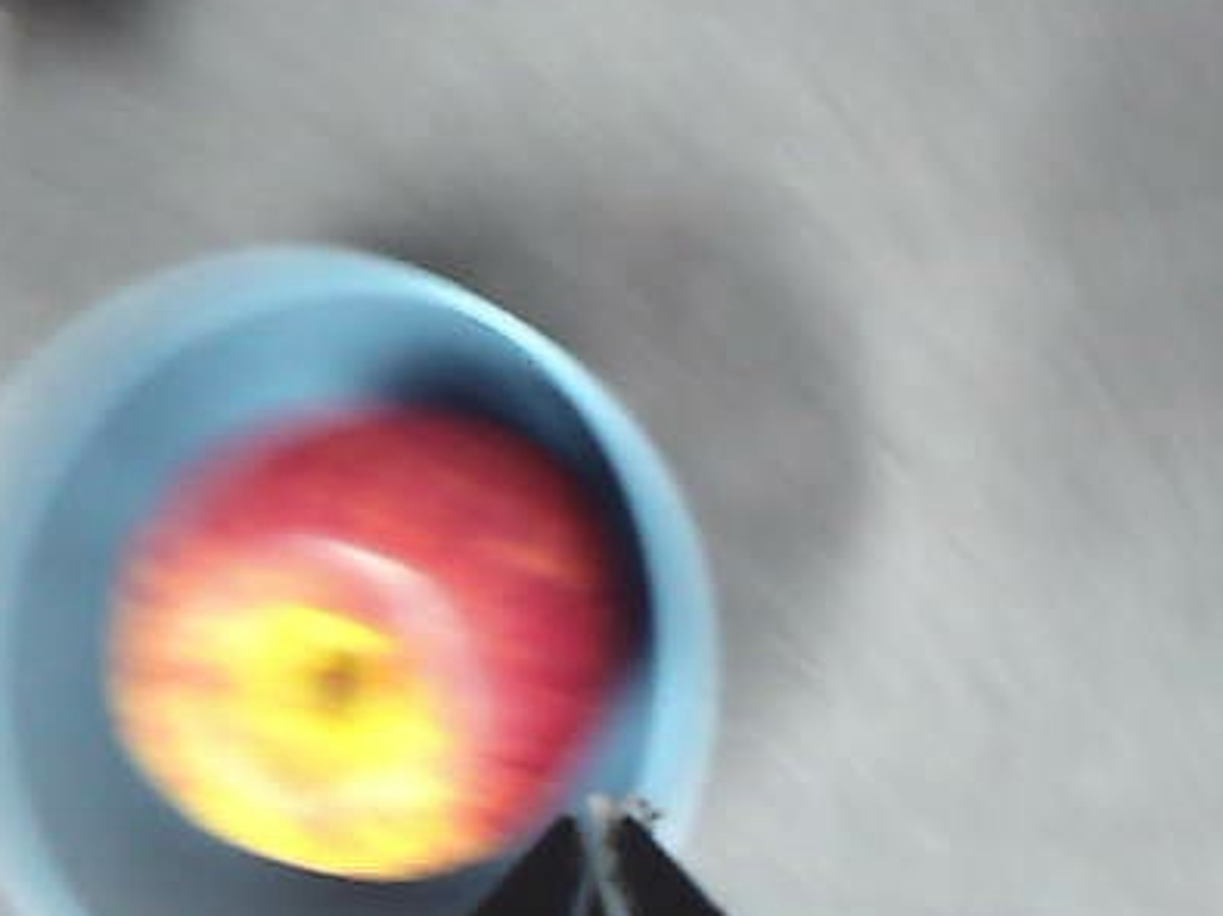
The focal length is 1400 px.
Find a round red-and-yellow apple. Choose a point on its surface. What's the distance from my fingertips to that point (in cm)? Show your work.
Where the fingertips would meet: at (600, 849), depth ≈ 13.4 cm
Round red-and-yellow apple: at (367, 631), depth ≈ 20.3 cm
Forward = object depth - fingertip depth = 20.3 - 13.4 = 6.9 cm
Right of the fingertips ≈ -3.4 cm
Down from the fingertips ≈ -1.8 cm
Distance = √(forward² + right² + down²) = √(6.9² + (-3.4)² + (-1.8)²) = 7.9 cm
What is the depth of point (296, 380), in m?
0.235
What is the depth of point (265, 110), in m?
0.271
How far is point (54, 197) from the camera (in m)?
0.283
